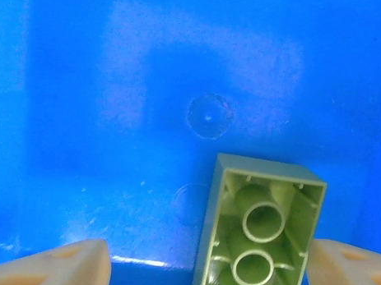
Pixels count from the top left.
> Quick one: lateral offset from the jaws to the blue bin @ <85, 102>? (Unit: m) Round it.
0.04 to the left
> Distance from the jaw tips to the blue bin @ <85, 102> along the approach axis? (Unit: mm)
34
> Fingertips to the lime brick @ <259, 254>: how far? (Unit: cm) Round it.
2
